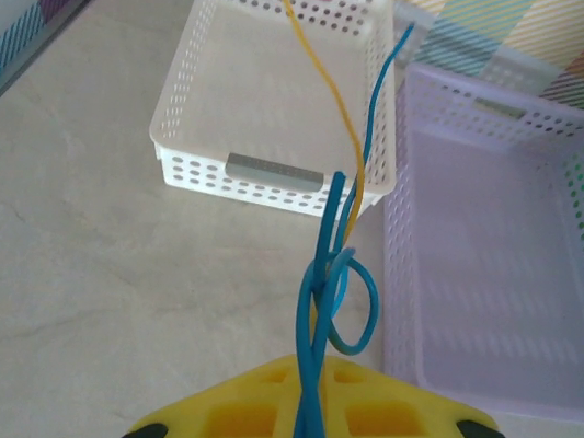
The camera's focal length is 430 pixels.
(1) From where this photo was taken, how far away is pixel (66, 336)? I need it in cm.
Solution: 33.5 centimetres
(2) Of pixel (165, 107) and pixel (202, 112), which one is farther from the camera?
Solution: Pixel (202, 112)
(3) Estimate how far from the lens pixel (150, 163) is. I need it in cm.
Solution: 41.9 centimetres
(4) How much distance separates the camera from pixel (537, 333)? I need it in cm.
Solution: 42.6 centimetres
